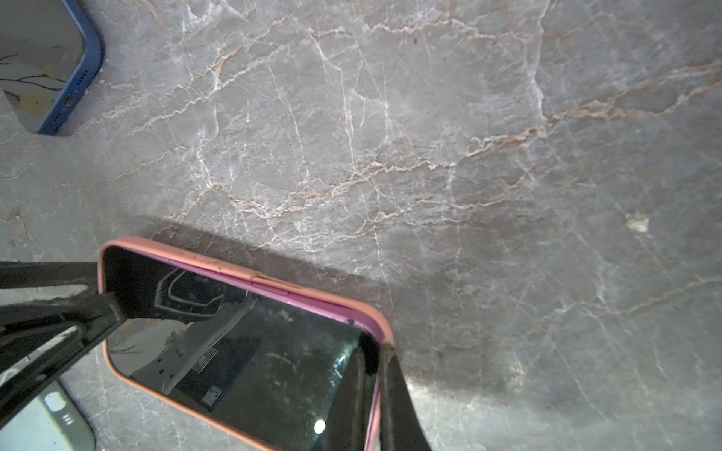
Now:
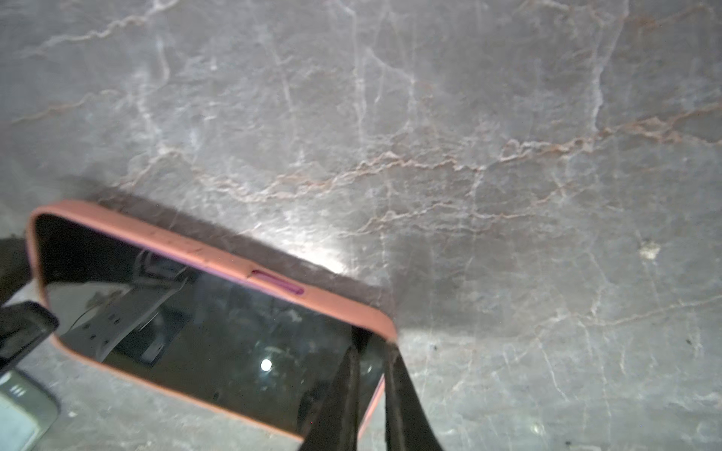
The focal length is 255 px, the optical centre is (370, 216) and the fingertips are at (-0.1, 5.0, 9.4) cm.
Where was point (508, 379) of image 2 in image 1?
[528, 392]
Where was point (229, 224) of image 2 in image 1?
[252, 239]
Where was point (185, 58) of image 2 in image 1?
[230, 117]
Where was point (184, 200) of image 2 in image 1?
[220, 223]
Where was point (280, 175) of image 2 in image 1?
[291, 192]
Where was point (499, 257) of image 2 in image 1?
[485, 246]
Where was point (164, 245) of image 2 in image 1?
[189, 259]
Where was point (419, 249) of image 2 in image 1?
[409, 245]
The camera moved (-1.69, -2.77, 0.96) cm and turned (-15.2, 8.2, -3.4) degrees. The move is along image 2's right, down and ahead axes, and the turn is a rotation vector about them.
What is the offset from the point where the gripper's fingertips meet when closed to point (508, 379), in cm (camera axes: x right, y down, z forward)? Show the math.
In image 1: (528, 392)
Lens distortion: small
With the camera's turn undone = (528, 392) rotated by (15.2, -8.2, 3.4) degrees = (459, 304)
Disparity in y = 304 - 379 = -75 px
Pixels from centre = 304 - 216 = 88 px
Depth = (focal length · move down - pixels from centre · move ahead) / disparity = (255 · (-2.77) - 88 · 0.96) / (-75) = (-706.35 - 84.48) / (-75) = -790.83 / (-75) = 10.5 cm
Right of the camera ≈ 5.7 cm
Down from the camera ≈ 6.3 cm
From the fingertips = (right, down, depth) - fingertips = (5.7, 6.3, 10.5) - (-0.1, 5.0, 9.4) = (5.8, 1.3, 1.1) cm
Between the fingers? no
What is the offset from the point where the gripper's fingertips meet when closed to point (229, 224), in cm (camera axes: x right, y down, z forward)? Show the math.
In image 1: (252, 239)
Lens distortion: small
With the camera's turn undone = (252, 239) rotated by (15.2, -8.2, 3.4) degrees = (203, 161)
Disparity in y = 161 - 224 = -63 px
Pixels from centre = 161 - 216 = -55 px
Depth = (focal length · move down - pixels from centre · move ahead) / disparity = (255 · (-2.77) - (-55) · 0.96) / (-63) = (-706.35 - (-52.8)) / (-63) = -653.55 / (-63) = 10.4 cm
Right of the camera = (x - centre x) · depth / focal length = (229 - 370) · 10.4 / 255 = -5.8 cm
Down from the camera = (y - centre y) · depth / focal length = (224 - 216) · 10.4 / 255 = 0.3 cm
From the fingertips = (right, down, depth) - fingertips = (-5.8, 0.3, 10.4) - (-0.1, 5.0, 9.4) = (-5.7, -4.7, 1.0) cm
Between the fingers? no
